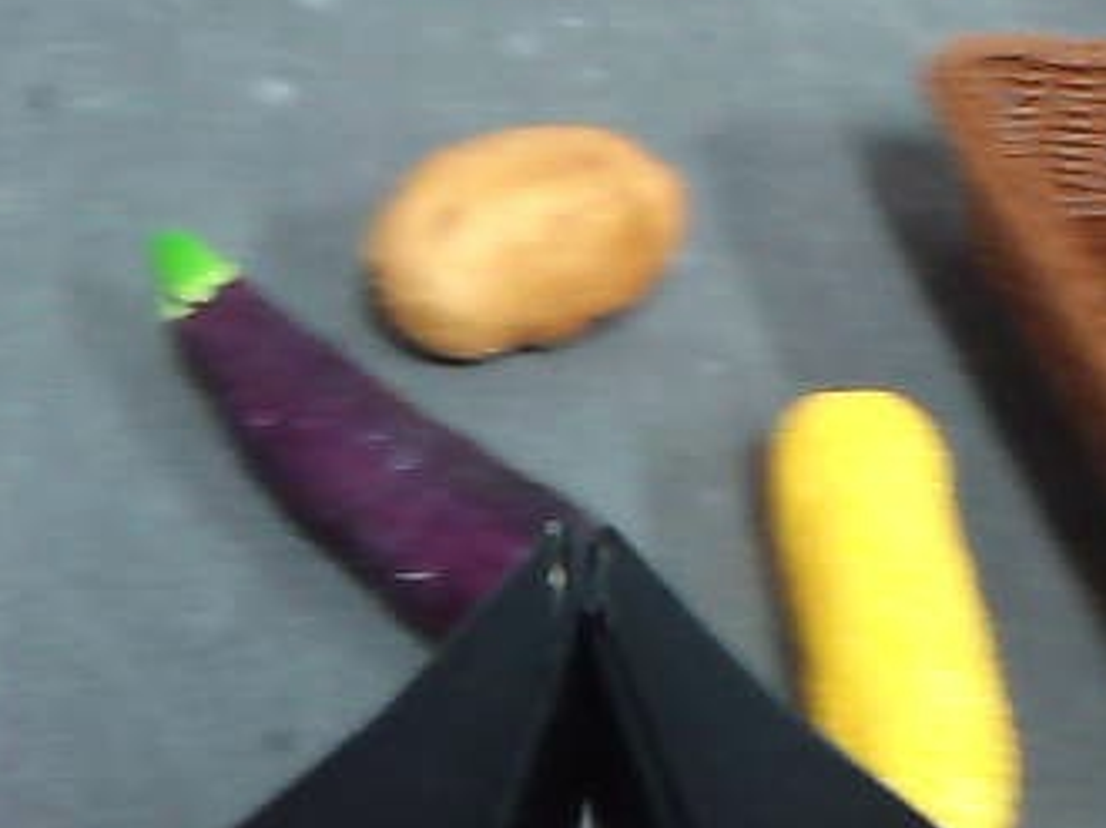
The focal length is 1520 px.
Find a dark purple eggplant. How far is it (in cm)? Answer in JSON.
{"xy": [397, 494], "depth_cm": 34.2}
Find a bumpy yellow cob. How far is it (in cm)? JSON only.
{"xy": [903, 672], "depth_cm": 32.7}
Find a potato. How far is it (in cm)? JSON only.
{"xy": [514, 236], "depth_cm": 40.6}
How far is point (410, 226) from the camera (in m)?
0.410
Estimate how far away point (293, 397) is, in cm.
36.4
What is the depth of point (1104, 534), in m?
0.423
